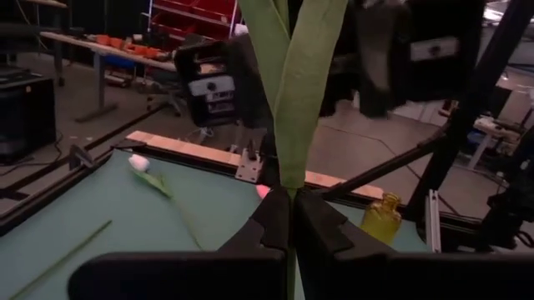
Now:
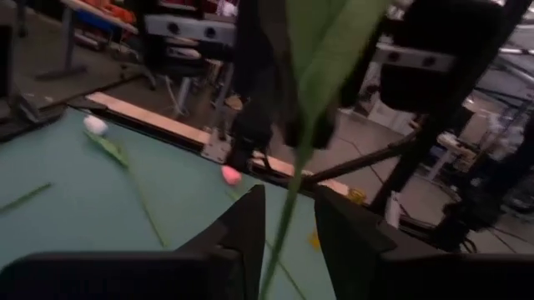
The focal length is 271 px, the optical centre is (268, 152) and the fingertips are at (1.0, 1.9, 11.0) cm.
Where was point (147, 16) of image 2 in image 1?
[192, 82]
